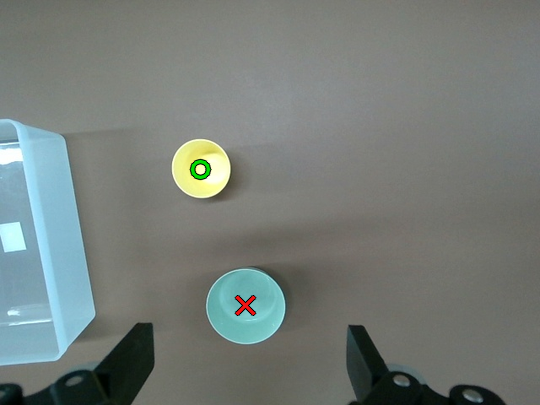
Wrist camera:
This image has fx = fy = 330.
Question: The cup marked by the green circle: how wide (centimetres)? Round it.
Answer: 9

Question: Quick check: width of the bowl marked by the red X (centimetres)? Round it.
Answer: 12

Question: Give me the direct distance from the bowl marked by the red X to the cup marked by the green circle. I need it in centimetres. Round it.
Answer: 24

